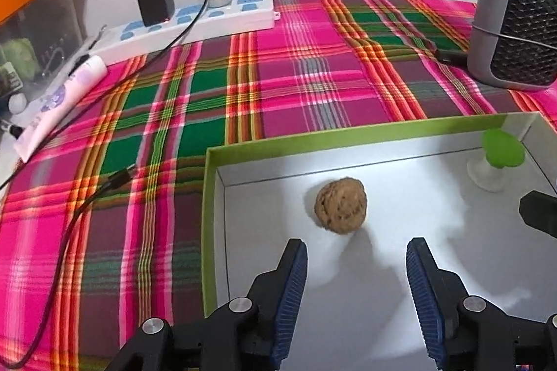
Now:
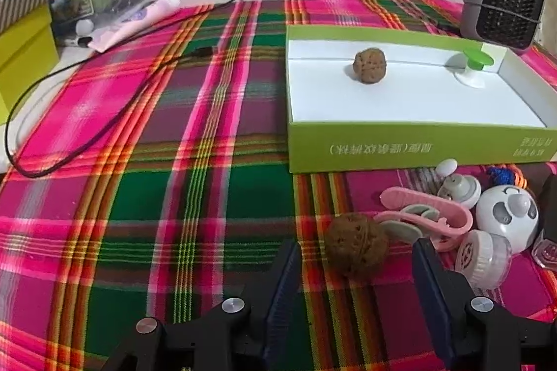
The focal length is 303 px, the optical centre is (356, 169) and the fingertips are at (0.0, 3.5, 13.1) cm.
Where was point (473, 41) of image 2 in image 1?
[490, 97]
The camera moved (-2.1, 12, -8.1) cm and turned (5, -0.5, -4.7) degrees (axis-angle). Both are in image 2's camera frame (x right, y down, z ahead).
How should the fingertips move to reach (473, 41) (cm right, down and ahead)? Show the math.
Match in image 1: (490, 97)
Lens distortion: too large to triangulate
Depth ≈ 27.6 cm
Right of the camera ≈ 12.1 cm
Down from the camera ≈ -13.3 cm
Offset = (right, down, depth) - fingertips = (12.1, -13.3, 27.6) - (0.0, 3.5, 13.1) = (12.1, -16.8, 14.5) cm
If I closed now, would that point be between the fingertips? no
